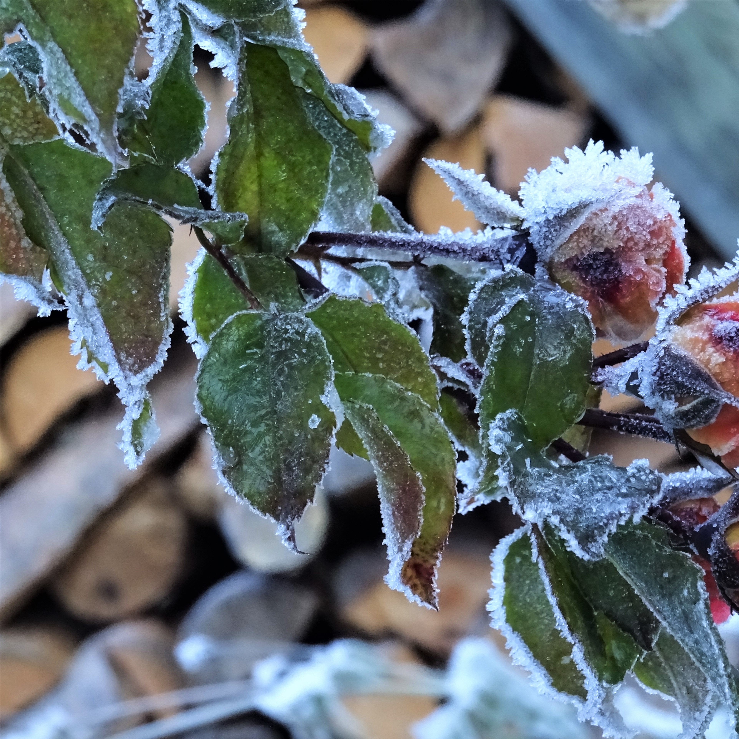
Q: How far is the green leaf located at (x=420, y=458) from where the picture was taken? Tell me briefly.
A: That's 8.0 in.
Q: Distance of the thorny stem located at (x=423, y=245) from camera < 15 in?
A: Yes
Q: Along the optical axis, what's the offset from the frosted leaf located at (x=586, y=488) to the split log located at (x=126, y=558)? Tell me briefly.
A: That's about 20.0 in.
Q: Determine whether pixel (x=449, y=30) or pixel (x=52, y=146) is closer to the camera. Tell me briefly.
A: Going with pixel (x=52, y=146).
Q: what is distance of pixel (x=266, y=147) to the camera
Tell me briefly.
A: 8.2 in or so.
Q: how far between the split log located at (x=126, y=558) and the frosted leaf located at (x=586, y=488)
Tell me briefly.
A: It's about 22.4 in.
Q: What is the Euclidean distance between the green leaf located at (x=420, y=458) and the thorny stem located at (x=423, y=245)? Tell me briefly.
A: It's about 1.6 in.
